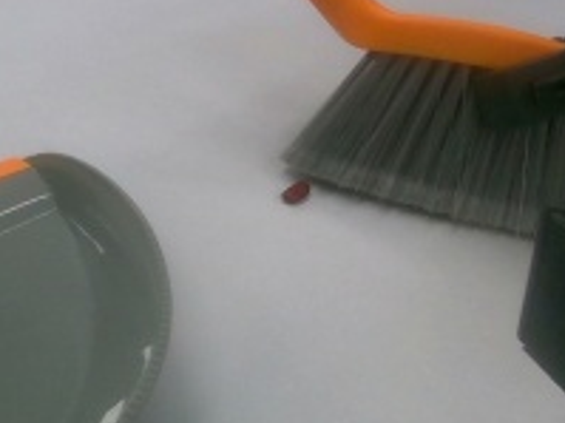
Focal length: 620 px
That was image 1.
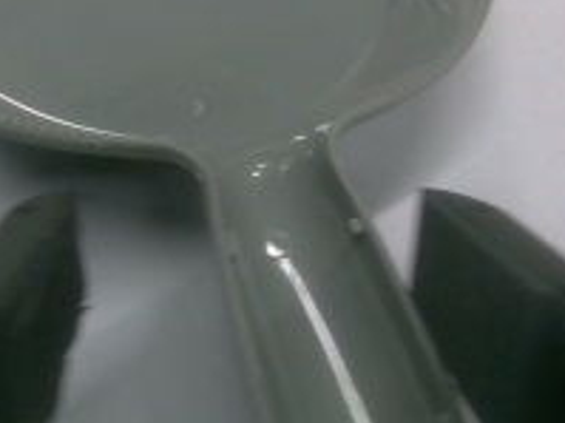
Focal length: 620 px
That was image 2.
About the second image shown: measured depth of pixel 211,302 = 0.130 m
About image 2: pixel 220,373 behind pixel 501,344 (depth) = 0.046 m
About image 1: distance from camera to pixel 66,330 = 0.193 m
